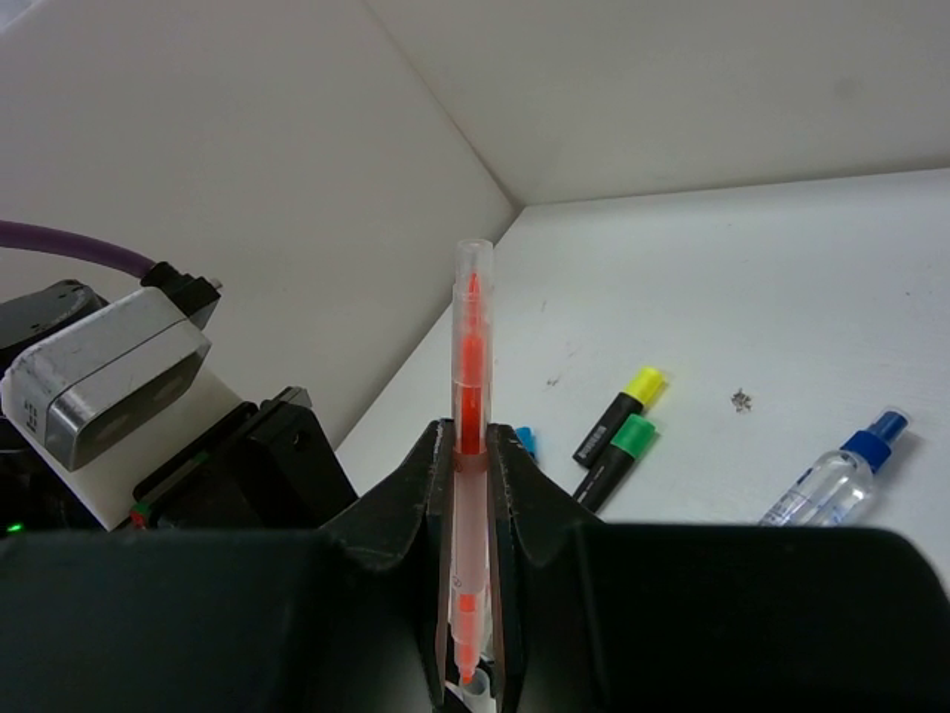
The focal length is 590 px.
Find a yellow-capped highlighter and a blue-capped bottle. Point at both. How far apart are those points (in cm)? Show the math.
Yellow-capped highlighter: pixel (641, 389), depth ≈ 50.7 cm
Blue-capped bottle: pixel (831, 483), depth ≈ 34.6 cm
Difference in the image plane ≈ 8.2 cm
Depth difference = 50.7 - 34.6 = 16.1 cm
Distance = sqrt(difference in the image plane^2 + depth difference^2) = sqrt(8.2^2 + 16.1^2) = 18.1 cm
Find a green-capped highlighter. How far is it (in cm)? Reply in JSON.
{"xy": [631, 438], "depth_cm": 47.7}
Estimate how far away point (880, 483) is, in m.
0.355
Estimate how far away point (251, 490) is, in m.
0.196
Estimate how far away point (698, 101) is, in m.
0.584
